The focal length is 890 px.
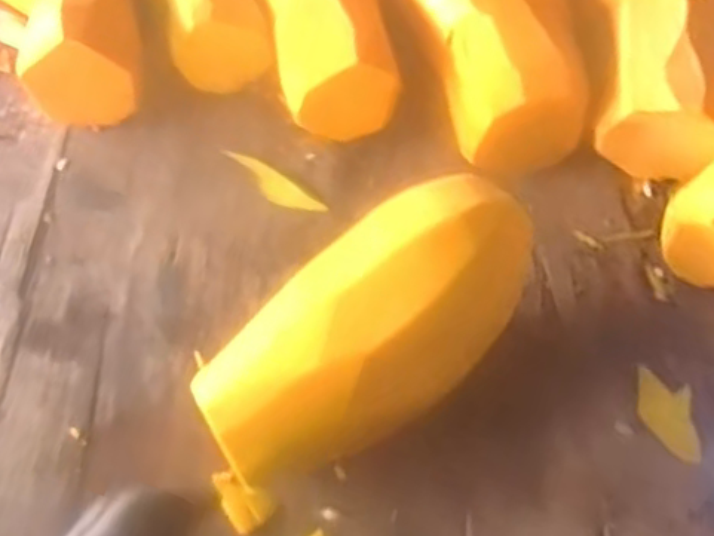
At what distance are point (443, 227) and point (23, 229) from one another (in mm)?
357

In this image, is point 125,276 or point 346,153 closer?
point 125,276

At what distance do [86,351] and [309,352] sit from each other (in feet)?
0.65

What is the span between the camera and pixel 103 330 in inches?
25.53

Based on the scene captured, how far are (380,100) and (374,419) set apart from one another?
0.27 meters

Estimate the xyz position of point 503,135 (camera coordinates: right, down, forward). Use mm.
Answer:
(111, -103, 686)

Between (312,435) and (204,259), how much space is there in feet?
0.68

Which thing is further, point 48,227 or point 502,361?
point 48,227

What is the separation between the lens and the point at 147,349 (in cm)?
64.3

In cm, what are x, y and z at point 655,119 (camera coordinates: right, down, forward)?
(21.7, -11.1, 66.3)

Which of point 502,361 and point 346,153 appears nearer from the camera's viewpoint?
point 502,361

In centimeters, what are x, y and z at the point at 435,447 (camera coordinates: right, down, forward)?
(4.9, 11.3, 59.6)

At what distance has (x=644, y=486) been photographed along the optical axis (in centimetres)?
58.6

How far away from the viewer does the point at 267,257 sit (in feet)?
2.26

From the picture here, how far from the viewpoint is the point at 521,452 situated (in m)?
0.60

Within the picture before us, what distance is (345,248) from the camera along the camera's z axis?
1.874 feet

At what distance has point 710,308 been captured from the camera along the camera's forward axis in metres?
0.66

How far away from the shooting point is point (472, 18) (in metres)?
0.69

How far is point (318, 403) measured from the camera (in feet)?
1.73

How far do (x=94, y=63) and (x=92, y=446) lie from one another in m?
0.31

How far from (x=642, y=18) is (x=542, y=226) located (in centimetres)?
17.7
